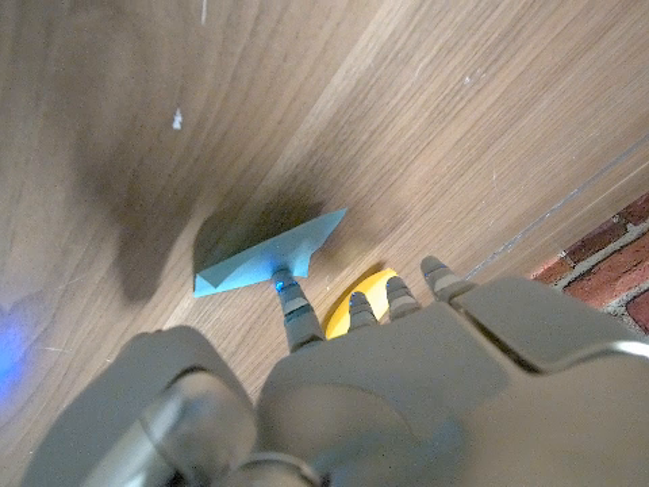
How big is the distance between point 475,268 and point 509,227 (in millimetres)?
73

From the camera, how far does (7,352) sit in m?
0.15

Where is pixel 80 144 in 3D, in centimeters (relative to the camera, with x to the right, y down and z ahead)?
(-8.2, -3.0, 10.0)

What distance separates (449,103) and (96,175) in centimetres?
16.6

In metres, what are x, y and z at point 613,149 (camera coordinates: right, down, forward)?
(0.288, -0.086, 0.310)

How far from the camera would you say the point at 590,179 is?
343mm

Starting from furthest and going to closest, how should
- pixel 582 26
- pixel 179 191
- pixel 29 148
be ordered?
1. pixel 582 26
2. pixel 179 191
3. pixel 29 148

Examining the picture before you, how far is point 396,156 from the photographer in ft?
0.57

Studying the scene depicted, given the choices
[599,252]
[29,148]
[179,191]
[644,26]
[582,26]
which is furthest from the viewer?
[599,252]

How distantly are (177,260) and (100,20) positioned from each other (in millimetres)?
101

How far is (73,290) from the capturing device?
0.465 ft

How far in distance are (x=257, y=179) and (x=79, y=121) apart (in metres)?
0.07

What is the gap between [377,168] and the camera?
175 millimetres

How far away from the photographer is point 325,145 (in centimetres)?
14.6

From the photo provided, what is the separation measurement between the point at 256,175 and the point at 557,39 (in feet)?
0.57

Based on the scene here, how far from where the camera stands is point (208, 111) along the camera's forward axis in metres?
0.11

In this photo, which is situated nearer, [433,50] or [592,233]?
[433,50]

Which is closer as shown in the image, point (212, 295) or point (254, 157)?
point (254, 157)

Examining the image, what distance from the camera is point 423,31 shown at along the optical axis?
0.13 metres

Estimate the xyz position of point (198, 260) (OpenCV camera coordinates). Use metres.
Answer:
(-0.070, 0.009, 0.164)

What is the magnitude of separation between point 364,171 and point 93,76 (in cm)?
12.4

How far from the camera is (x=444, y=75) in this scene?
0.15 meters

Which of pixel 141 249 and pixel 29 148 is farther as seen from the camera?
pixel 141 249
